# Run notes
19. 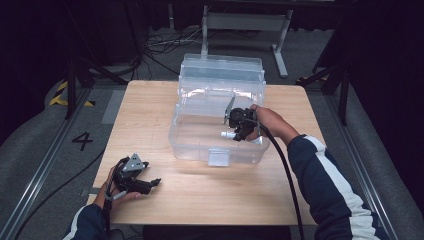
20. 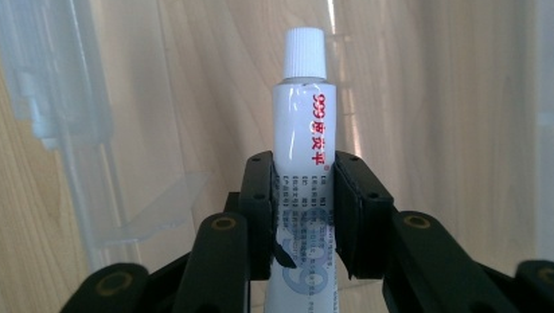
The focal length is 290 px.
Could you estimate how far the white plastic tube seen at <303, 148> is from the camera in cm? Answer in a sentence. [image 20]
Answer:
The depth of the white plastic tube seen at <303, 148> is 9 centimeters.
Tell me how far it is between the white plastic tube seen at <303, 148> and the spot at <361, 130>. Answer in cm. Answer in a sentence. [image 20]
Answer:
The 3D distance between the white plastic tube seen at <303, 148> and the spot at <361, 130> comes to 10 centimeters.
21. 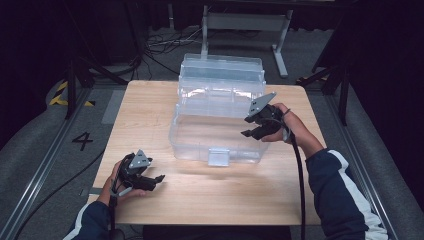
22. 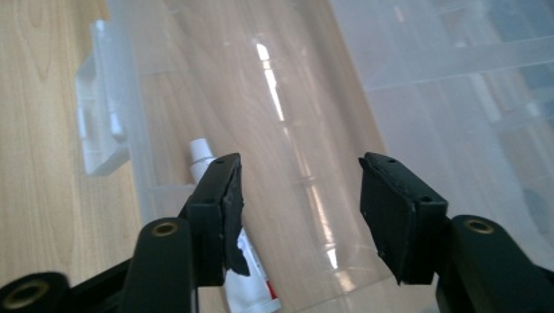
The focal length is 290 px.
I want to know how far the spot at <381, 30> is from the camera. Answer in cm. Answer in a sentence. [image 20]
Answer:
The camera's distance to the spot at <381, 30> comes out to 18 centimeters.
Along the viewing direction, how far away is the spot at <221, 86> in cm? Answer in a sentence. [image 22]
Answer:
The spot at <221, 86> lies at roughly 25 centimeters from the camera.
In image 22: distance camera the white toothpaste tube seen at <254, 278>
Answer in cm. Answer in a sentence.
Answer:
From the lens, the white toothpaste tube seen at <254, 278> is about 21 centimeters away.
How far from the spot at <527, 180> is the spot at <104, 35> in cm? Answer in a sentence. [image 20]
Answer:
The distance separating the spot at <104, 35> and the spot at <527, 180> is roughly 28 centimeters.
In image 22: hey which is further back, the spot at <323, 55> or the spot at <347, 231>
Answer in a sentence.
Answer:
As for the spot at <323, 55> and the spot at <347, 231>, the farther away is the spot at <323, 55>.
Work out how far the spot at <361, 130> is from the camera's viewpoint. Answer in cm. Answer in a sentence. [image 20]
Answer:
The depth of the spot at <361, 130> is 18 centimeters.
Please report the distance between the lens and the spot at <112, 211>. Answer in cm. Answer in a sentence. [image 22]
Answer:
From the look of it, the spot at <112, 211> is 21 centimeters from the camera.
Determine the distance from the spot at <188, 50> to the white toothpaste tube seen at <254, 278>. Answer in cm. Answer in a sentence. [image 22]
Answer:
A straight line from the spot at <188, 50> to the white toothpaste tube seen at <254, 278> would be 20 centimeters long.
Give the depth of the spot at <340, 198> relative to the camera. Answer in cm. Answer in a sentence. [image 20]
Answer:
From the look of it, the spot at <340, 198> is 9 centimeters from the camera.
